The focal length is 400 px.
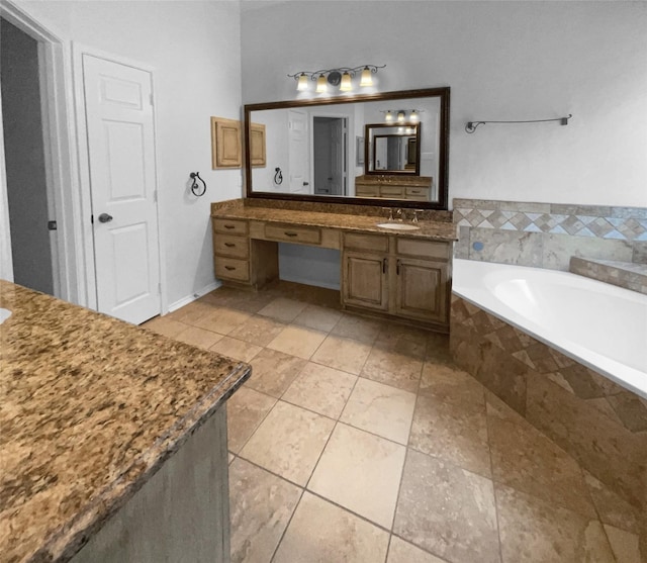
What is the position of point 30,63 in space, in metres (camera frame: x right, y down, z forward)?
(-1.98, -1.48, 2.70)

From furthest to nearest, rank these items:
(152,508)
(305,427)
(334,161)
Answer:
(334,161) → (305,427) → (152,508)

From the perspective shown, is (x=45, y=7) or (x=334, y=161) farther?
(x=334, y=161)

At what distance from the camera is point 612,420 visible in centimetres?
161

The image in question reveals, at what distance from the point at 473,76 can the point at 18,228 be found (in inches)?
146

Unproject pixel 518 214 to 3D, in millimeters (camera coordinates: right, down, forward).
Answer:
(1530, -524, 3135)

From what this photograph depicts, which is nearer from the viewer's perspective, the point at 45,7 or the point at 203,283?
the point at 45,7

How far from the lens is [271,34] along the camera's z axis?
3826 mm

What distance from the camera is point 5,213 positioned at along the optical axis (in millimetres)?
1758

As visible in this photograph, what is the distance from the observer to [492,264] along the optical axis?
3215mm

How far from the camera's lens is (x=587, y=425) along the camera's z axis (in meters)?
1.73

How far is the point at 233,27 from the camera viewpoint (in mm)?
3857

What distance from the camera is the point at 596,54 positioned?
2.74 meters

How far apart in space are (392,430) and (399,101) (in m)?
2.70

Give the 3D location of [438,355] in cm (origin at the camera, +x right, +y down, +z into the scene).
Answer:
(80, 52, 278)

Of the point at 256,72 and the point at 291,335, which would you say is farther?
the point at 256,72

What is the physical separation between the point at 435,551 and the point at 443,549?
0.10ft

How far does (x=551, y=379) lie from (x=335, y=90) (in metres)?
3.01

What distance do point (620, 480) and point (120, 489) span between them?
1889mm

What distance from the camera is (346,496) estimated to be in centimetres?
161

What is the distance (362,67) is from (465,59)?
0.87m

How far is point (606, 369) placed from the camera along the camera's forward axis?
1630 millimetres

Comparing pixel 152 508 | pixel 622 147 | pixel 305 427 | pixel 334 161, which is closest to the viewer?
pixel 152 508
